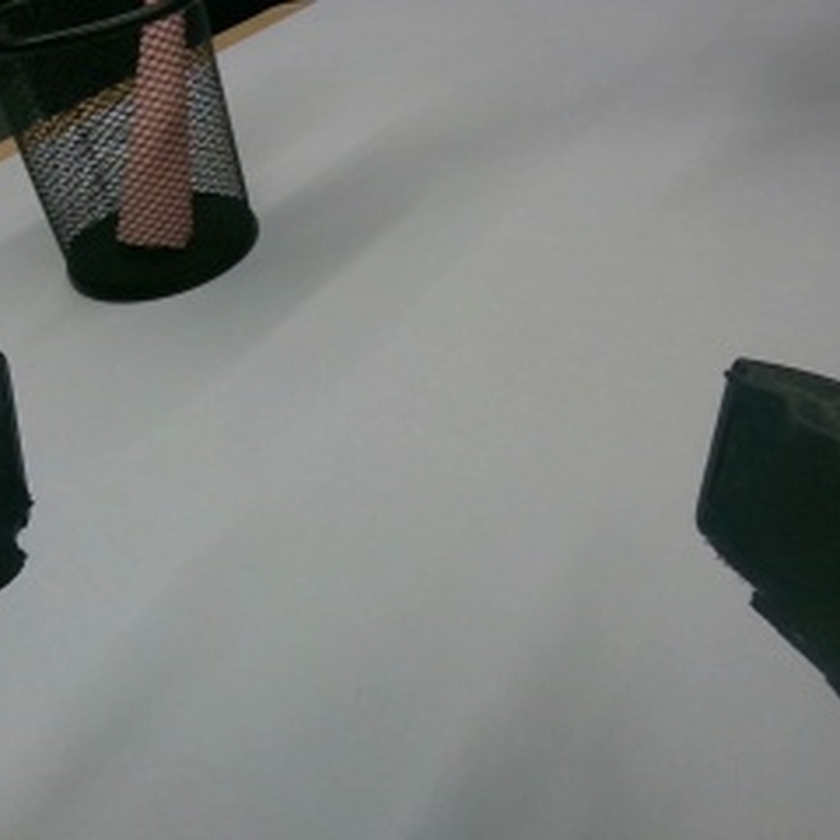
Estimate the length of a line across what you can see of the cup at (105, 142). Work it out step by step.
True size ≈ 7.7 cm
Opposite edges: (22, 160), (228, 118)
Apparent size = √((228 - 22)² + (160 - 118)²) = 210 px
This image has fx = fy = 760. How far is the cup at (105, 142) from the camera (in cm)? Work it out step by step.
Depth = focal length × true size / apparent size = 760 × 7.7 / 210 = 27.9 cm
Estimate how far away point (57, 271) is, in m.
0.337
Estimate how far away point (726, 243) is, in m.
0.266
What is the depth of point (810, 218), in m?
0.270
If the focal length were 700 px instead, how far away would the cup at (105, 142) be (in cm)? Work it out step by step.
Depth = focal length × true size / apparent size = 700 × 7.7 / 210 = 25.7 cm
